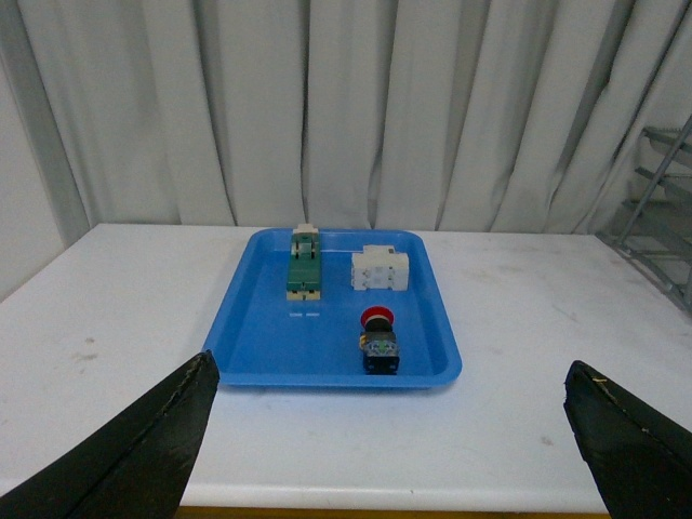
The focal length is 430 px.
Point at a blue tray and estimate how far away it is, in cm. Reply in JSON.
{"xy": [267, 340], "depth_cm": 49.5}
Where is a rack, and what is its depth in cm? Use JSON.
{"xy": [654, 238], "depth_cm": 65.9}
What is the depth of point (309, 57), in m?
0.576
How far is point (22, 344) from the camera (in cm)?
48.4
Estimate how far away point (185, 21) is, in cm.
55.5
